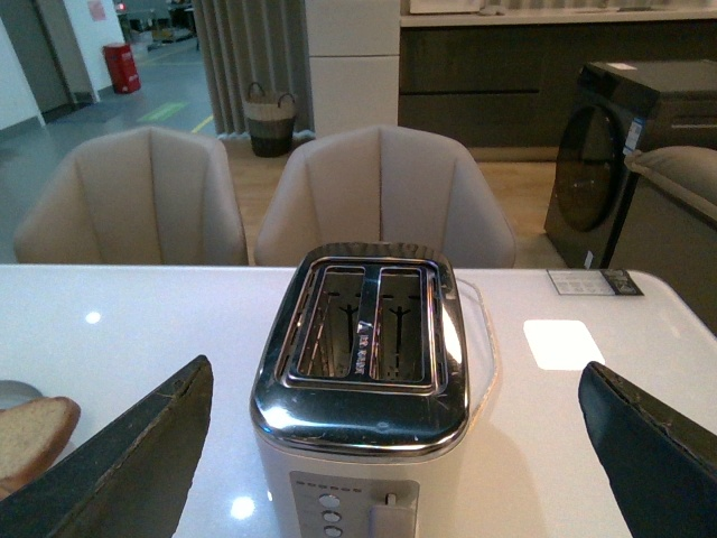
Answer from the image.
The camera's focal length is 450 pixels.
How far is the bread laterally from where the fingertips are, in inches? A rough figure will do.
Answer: 12 inches left, roughly.
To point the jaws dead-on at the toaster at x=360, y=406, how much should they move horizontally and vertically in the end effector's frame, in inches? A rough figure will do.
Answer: It needs 0 inches left and 6 inches down.
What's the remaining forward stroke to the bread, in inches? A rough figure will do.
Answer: The bread is 8 inches ahead.
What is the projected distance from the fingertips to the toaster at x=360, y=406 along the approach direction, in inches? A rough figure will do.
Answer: Still 5 inches.
